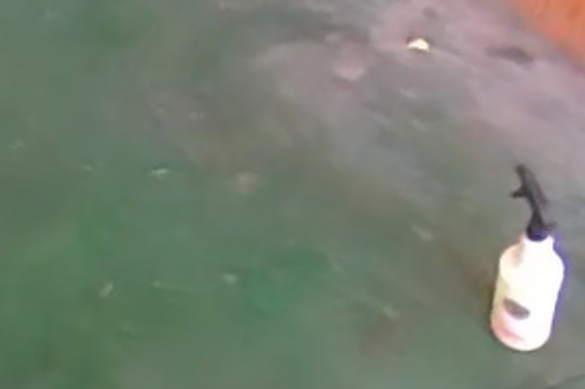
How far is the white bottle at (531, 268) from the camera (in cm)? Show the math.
Edge pixels: (535, 175), (503, 345)
Actual size: about 24.6 cm
Size in the image = sqrt((535 - 503)^2 + (345 - 175)^2) = 173 px
Focal length: about 1130 px
Distance = focal length * actual size / size in the image = 1130 * 24.6 / 173 = 160.7 cm
